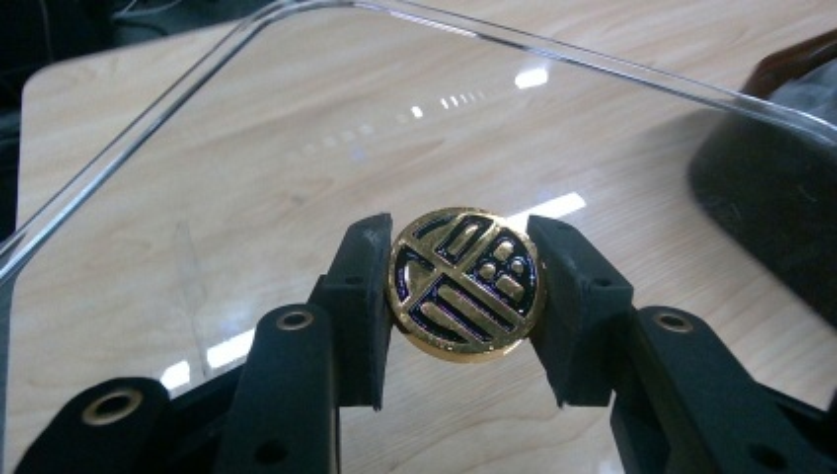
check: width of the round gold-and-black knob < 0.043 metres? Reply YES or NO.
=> YES
